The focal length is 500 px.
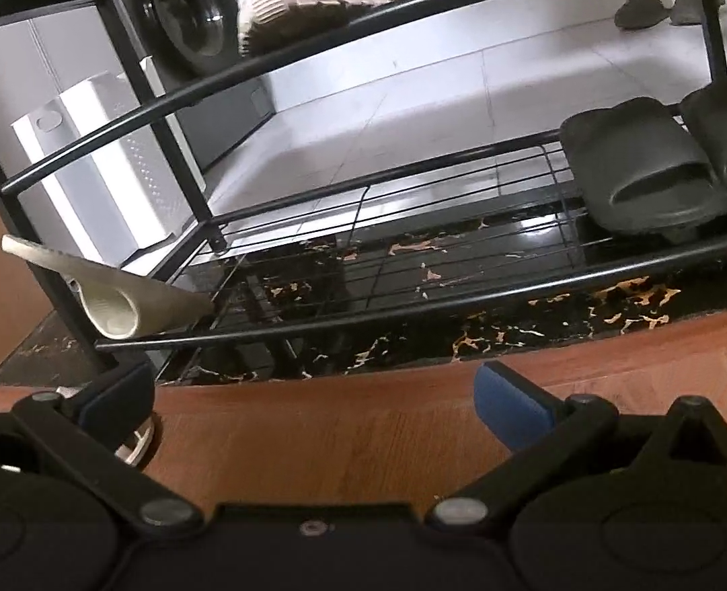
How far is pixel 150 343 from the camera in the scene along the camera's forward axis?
18.21 inches

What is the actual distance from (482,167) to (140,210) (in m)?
0.60

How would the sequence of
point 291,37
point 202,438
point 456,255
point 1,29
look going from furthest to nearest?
point 1,29 > point 456,255 > point 202,438 > point 291,37

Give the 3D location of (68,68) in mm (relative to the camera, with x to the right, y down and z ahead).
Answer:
(-673, -514, 923)

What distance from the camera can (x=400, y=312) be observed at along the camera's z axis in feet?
1.24

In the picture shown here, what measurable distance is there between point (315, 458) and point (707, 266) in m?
0.35

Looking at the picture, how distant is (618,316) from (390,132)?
75.2cm

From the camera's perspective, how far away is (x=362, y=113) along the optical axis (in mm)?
1247

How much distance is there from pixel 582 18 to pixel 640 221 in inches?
54.87

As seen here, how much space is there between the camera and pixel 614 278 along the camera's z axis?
324mm

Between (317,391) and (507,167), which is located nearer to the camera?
(317,391)

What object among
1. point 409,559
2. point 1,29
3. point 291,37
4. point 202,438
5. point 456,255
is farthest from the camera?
point 1,29

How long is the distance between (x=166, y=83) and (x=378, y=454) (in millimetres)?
1231

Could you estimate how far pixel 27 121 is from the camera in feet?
2.30

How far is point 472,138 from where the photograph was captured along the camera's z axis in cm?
81.3

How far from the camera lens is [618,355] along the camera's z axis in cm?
32.5

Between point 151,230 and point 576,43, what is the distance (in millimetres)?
1166

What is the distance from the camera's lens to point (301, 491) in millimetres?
329

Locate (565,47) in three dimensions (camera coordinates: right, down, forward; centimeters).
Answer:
(55.9, -64.1, 114.7)

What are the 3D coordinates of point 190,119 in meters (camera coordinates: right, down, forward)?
(-0.480, -0.490, 1.285)

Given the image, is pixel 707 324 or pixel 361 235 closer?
pixel 707 324

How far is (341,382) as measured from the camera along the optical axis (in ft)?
1.36

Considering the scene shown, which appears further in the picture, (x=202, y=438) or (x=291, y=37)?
(x=202, y=438)
